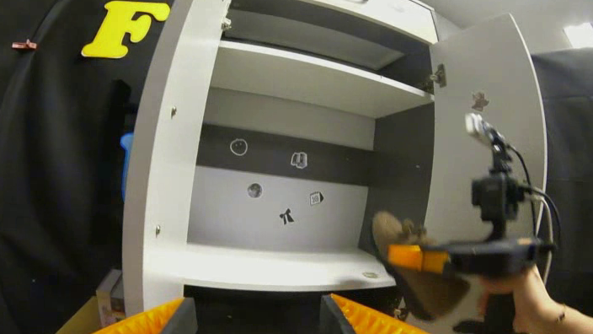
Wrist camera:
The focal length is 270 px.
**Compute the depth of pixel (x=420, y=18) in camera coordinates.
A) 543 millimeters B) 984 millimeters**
A) 543 millimeters

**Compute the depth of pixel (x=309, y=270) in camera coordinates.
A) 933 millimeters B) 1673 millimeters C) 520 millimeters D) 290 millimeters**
C) 520 millimeters

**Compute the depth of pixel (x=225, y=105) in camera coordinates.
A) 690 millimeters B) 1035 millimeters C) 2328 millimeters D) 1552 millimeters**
A) 690 millimeters

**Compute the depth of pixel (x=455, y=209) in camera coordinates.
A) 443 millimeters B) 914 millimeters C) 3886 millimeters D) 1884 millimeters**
A) 443 millimeters

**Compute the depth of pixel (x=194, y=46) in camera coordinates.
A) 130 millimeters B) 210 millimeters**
B) 210 millimeters

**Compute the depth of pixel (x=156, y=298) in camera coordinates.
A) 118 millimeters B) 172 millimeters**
B) 172 millimeters

